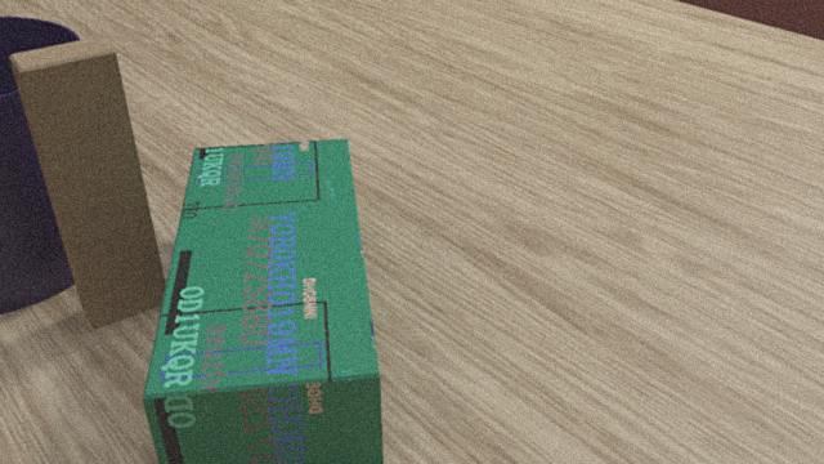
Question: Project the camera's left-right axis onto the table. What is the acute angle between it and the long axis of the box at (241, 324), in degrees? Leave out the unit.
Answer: 83

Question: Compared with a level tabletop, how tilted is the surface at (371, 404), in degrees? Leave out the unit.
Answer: 90

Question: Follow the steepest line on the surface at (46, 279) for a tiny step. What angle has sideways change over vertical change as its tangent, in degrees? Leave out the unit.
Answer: 10

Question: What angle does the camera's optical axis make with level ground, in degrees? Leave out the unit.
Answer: 33

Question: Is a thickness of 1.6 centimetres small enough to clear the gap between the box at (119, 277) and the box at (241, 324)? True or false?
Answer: False

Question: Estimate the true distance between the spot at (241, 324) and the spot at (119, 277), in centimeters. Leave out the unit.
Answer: 7.0

